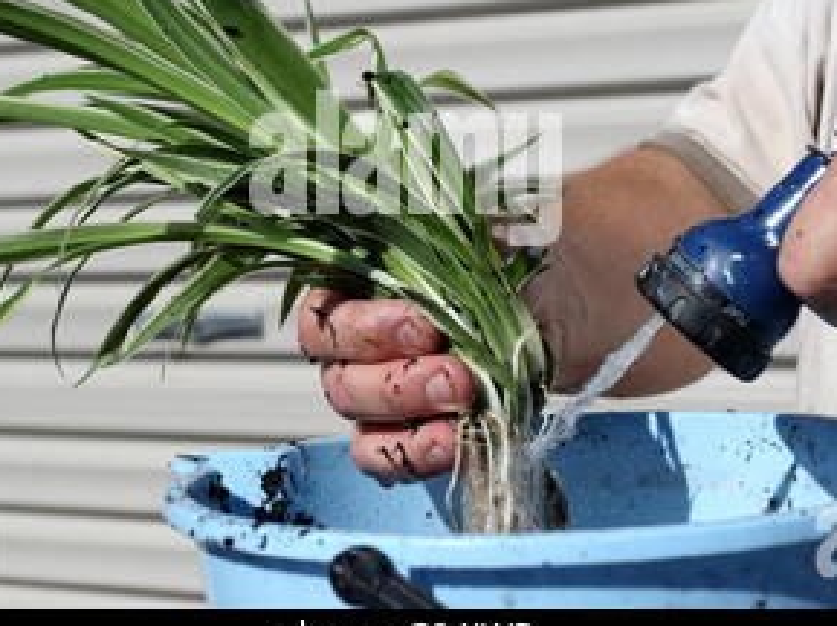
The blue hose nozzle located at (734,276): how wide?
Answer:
approx. 5.8 centimetres
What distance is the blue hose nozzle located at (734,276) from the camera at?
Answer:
approx. 99.7 centimetres
